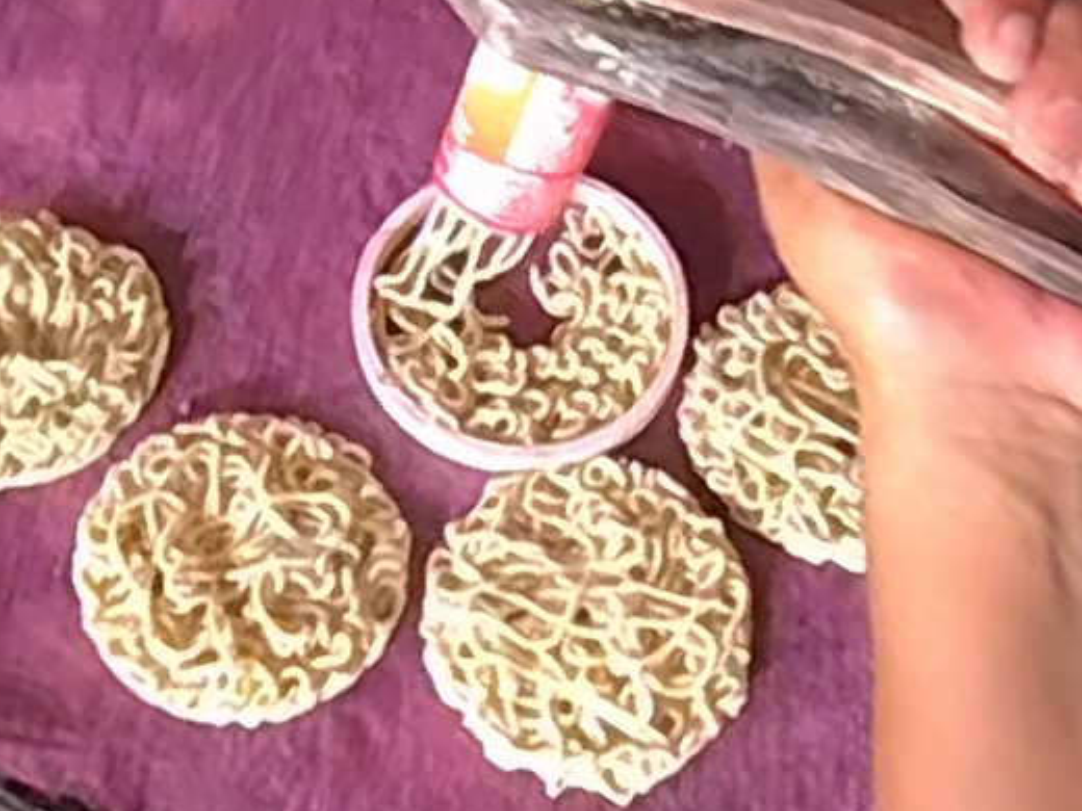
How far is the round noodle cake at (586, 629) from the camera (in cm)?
37.3
